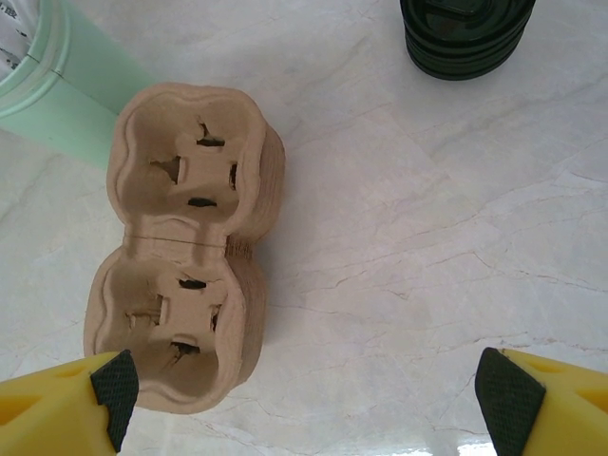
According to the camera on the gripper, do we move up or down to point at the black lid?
up

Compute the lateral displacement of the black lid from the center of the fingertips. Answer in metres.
right by 0.11 m

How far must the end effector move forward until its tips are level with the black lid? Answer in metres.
~0.24 m

